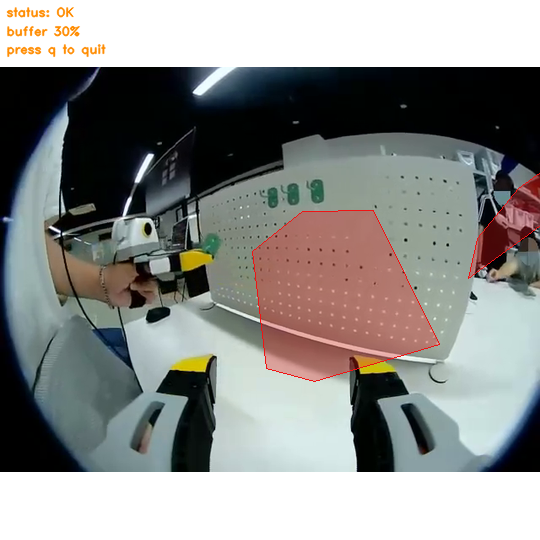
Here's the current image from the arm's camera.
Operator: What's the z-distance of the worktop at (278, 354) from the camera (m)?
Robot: It's roughly 0.348 m from the lens.
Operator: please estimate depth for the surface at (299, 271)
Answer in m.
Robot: The surface at (299, 271) sits about 0.367 m away.
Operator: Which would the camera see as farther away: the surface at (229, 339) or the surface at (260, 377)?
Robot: The surface at (229, 339), I'd say.
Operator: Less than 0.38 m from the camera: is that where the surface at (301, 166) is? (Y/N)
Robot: Y.
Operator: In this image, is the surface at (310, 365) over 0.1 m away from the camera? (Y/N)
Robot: Y.
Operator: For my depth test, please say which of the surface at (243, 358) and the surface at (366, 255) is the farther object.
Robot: The surface at (243, 358) is more distant.
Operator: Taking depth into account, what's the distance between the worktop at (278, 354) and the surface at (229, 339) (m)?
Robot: About 0.135 m, straight-line.
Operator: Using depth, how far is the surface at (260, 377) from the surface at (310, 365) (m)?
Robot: Close to 0.097 m.
